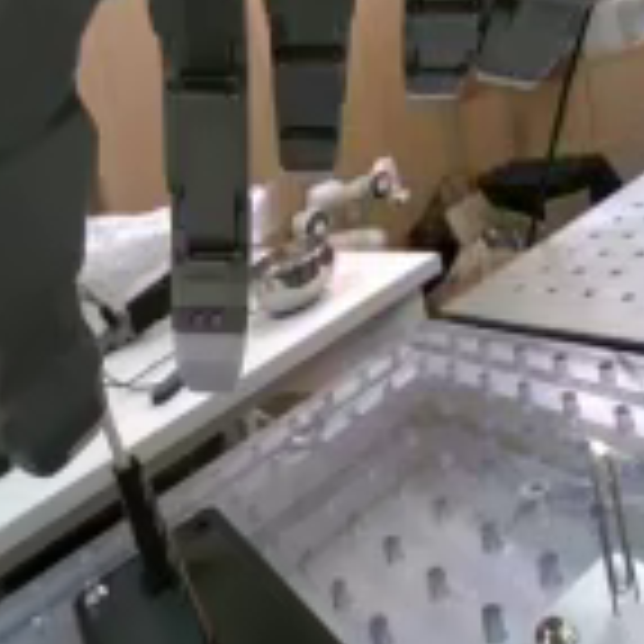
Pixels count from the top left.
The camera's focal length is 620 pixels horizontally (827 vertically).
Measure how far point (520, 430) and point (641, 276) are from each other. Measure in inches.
My estimate is 5.3 inches.

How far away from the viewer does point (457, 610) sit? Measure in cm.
Maybe 19.8 centimetres.

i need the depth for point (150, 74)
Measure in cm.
Maybe 253.7 centimetres.

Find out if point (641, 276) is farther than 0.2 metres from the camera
Yes

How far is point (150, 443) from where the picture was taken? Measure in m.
Estimated at 0.606 metres.

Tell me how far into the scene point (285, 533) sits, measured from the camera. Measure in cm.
About 26.4 centimetres from the camera.

